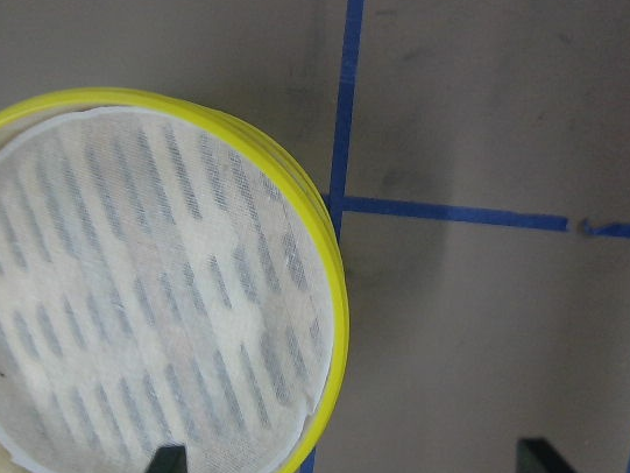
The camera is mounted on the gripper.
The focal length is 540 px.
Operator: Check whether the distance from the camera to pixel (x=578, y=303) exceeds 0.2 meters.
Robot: Yes.
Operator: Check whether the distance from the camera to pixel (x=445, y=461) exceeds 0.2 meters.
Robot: Yes.
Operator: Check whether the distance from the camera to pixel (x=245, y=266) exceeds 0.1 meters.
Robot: Yes.
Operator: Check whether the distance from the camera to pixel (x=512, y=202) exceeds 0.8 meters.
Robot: No.
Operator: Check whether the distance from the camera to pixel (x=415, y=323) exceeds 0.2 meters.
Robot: Yes.
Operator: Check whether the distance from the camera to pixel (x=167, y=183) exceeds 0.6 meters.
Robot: No.
